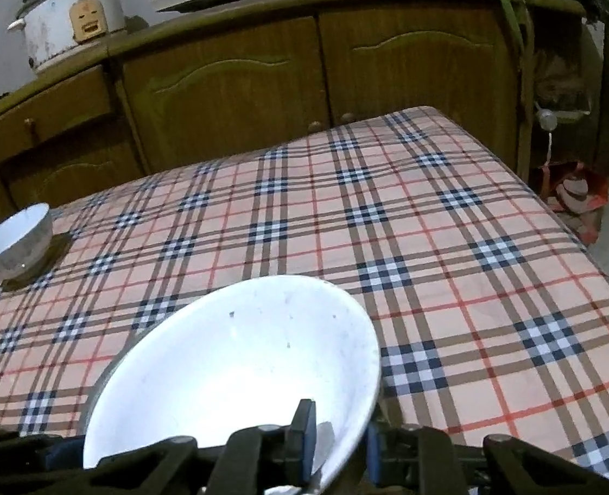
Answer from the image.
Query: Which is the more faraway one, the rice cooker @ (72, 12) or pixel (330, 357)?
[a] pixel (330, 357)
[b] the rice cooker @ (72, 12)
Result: [b]
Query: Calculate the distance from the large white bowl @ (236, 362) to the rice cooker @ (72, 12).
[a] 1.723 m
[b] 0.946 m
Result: [b]
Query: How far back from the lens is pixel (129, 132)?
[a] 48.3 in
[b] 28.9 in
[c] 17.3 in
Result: [b]
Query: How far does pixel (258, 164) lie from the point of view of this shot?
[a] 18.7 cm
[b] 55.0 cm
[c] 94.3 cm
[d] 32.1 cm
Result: [b]
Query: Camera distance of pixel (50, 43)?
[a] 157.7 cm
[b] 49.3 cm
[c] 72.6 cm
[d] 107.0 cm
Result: [c]
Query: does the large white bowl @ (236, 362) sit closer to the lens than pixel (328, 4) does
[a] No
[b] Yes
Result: [b]
